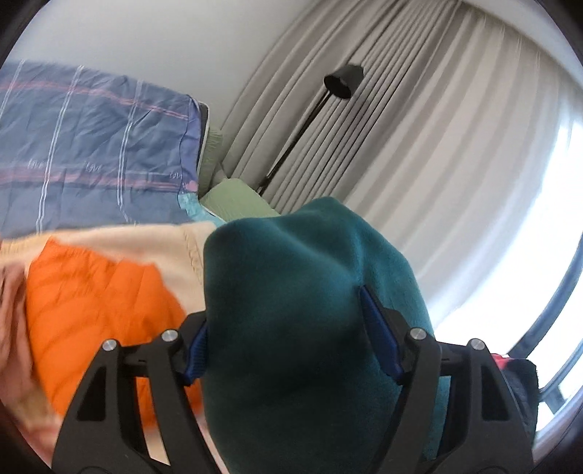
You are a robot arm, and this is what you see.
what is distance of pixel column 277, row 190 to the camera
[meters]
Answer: 1.031 meters
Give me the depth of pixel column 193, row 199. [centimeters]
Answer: 88.7 centimeters
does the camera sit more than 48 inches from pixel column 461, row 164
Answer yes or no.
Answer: no
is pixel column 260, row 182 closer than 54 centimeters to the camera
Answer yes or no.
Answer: no
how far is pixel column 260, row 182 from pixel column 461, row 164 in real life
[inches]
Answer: 37.0 inches
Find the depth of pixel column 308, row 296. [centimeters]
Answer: 9.7 centimeters
